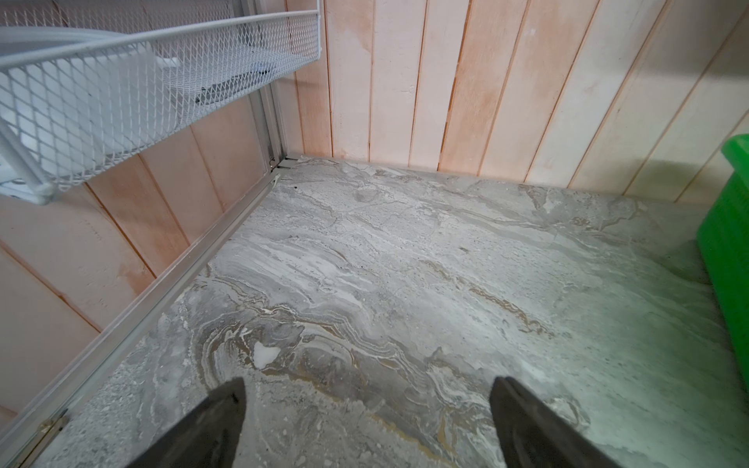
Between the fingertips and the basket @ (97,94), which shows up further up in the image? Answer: the basket @ (97,94)
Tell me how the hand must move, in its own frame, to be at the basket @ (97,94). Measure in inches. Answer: left by 5.1 in; up by 3.5 in; forward by 3.1 in
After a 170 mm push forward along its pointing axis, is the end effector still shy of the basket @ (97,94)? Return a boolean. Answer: false
